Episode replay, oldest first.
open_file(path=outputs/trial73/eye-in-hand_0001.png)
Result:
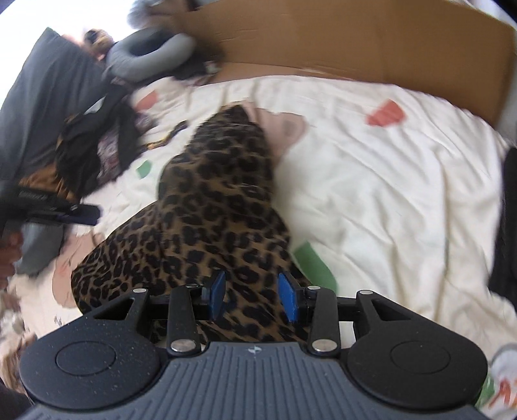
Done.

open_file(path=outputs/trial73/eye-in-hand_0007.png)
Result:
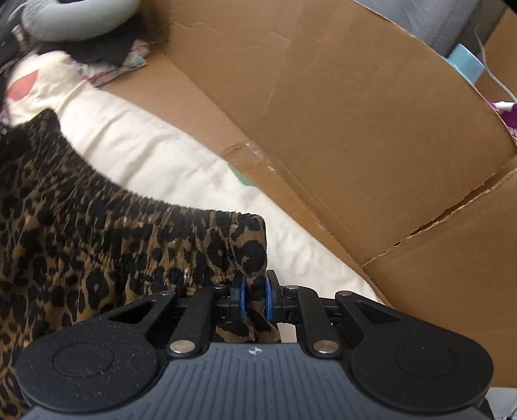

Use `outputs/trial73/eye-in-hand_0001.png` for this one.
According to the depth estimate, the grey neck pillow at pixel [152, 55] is 54cm from the camera.
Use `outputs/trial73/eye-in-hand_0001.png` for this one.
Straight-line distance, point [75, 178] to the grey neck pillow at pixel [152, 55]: 41cm.
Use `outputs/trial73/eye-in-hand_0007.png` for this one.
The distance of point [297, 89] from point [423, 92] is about 15cm.
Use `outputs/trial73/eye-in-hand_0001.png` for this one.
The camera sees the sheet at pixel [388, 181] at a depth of 27cm.
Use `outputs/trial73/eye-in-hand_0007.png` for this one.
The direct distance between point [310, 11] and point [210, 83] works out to 20cm.
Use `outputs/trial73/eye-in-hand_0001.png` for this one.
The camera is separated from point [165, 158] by 46cm.
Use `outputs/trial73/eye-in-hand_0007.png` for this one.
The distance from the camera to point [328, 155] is 24cm.
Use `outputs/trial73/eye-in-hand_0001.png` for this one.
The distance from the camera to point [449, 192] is 23cm.
